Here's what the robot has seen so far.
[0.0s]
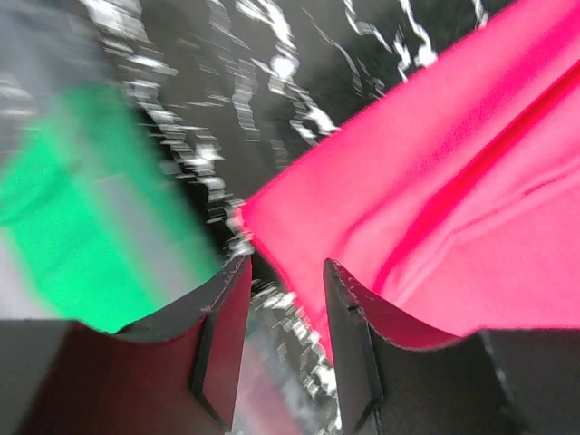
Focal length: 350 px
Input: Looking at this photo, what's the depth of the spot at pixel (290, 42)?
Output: About 20 centimetres from the camera.
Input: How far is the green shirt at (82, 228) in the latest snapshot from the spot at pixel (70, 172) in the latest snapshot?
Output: I'd say 4 centimetres.
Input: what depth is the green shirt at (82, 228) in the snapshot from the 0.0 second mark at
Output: Close to 28 centimetres.
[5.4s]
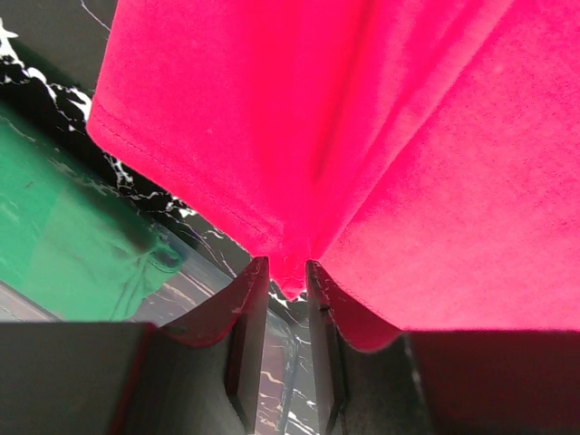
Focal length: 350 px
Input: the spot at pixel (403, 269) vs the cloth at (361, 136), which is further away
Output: I think the spot at pixel (403, 269).
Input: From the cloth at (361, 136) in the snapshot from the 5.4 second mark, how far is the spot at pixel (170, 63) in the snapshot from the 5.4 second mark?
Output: It comes to 8 centimetres.
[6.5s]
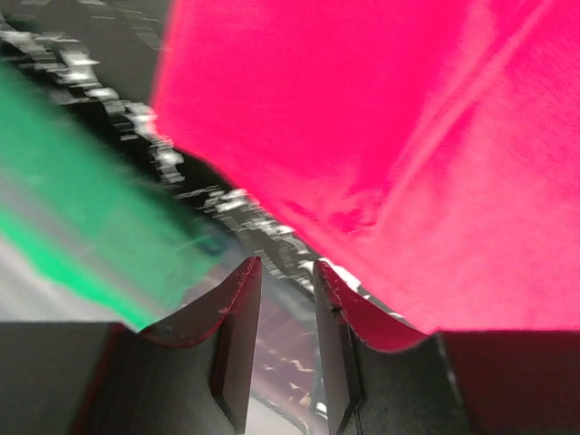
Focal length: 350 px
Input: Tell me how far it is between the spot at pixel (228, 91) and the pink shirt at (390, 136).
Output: 8 centimetres or so.
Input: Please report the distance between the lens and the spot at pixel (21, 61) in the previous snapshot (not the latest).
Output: The camera is 17 centimetres from the spot at pixel (21, 61) in the previous snapshot (not the latest).
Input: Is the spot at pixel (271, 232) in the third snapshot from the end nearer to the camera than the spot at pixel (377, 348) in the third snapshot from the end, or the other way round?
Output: The spot at pixel (377, 348) in the third snapshot from the end is the nearer one.
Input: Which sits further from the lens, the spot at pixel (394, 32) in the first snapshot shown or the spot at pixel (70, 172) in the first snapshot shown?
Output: That's the spot at pixel (70, 172) in the first snapshot shown.
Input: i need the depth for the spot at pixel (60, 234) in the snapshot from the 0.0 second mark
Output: Estimated at 29 centimetres.
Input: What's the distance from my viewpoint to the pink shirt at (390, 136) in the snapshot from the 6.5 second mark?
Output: Looks like 16 centimetres.
